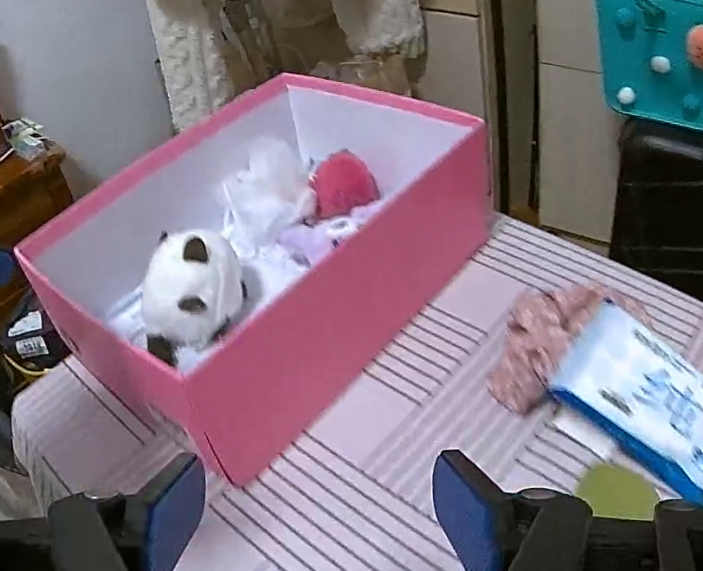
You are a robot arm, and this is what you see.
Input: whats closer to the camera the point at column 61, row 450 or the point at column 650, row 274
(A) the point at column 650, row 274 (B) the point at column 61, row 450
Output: (B) the point at column 61, row 450
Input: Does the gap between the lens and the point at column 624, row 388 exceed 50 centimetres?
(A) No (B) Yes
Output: (A) No
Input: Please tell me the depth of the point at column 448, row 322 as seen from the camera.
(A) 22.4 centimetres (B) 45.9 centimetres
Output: (B) 45.9 centimetres
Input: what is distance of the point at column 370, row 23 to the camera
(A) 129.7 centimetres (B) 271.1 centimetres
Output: (A) 129.7 centimetres
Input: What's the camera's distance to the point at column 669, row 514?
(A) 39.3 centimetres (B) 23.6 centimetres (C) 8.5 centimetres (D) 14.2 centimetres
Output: (C) 8.5 centimetres
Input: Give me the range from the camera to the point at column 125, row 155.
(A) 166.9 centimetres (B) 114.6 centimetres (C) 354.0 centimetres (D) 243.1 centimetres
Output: (A) 166.9 centimetres
